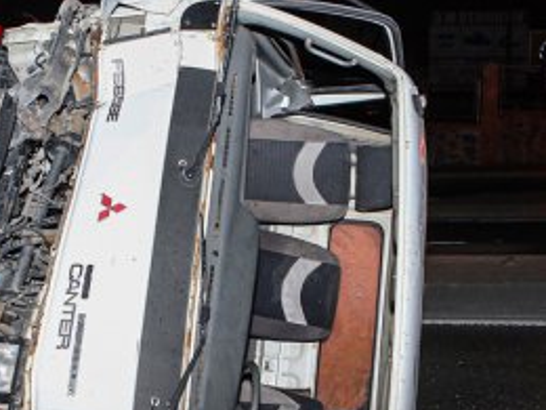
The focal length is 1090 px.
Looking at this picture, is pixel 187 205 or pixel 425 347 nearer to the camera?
pixel 187 205

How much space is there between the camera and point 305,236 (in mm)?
5082

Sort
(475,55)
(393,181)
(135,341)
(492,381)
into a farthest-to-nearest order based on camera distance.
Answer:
1. (475,55)
2. (492,381)
3. (393,181)
4. (135,341)

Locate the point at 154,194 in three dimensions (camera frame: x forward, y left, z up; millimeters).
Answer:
(3550, 388, 34)

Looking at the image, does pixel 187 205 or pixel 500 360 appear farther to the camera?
pixel 500 360

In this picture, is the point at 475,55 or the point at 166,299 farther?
the point at 475,55

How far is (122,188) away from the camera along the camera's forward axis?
3.59 meters

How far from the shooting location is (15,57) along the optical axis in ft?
14.0

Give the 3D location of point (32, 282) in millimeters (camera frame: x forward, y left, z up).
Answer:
(3957, 884, -285)

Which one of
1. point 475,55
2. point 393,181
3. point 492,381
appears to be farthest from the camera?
point 475,55

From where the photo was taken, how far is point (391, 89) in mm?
4151

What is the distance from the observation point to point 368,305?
197 inches

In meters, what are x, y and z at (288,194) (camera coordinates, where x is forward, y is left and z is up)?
(4.49, -0.06, 0.04)

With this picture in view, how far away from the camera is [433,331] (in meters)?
7.73

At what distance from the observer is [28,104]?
3.99 meters

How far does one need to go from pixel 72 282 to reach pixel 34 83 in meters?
0.93

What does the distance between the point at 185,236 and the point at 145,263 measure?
158 millimetres

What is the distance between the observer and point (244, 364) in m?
3.96

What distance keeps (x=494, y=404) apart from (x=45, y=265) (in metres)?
2.89

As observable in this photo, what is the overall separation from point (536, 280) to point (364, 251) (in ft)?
11.6

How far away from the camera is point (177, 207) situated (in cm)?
353

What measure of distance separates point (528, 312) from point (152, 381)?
17.5 ft

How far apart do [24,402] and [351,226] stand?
2139mm
